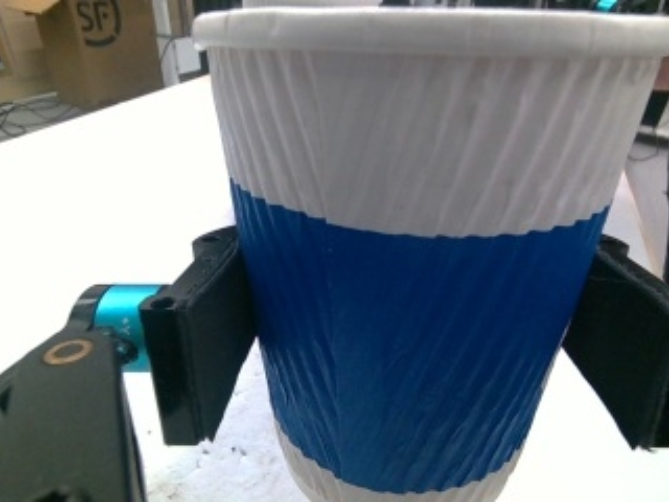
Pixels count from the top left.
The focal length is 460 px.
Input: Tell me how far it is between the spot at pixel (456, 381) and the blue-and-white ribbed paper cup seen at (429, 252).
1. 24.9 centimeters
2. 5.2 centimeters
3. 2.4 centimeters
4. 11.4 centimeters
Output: 3
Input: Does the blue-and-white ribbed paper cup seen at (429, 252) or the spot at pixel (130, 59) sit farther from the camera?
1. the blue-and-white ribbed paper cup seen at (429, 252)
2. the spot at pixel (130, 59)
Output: 2
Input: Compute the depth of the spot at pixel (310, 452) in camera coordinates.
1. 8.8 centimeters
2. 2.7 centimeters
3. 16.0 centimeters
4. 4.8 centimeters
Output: 1
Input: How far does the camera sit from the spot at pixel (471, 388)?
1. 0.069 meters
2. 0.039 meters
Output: 1
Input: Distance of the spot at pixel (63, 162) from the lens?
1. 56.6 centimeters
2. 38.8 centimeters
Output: 2
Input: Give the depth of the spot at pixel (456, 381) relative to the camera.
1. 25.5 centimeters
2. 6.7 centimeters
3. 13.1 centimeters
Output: 2
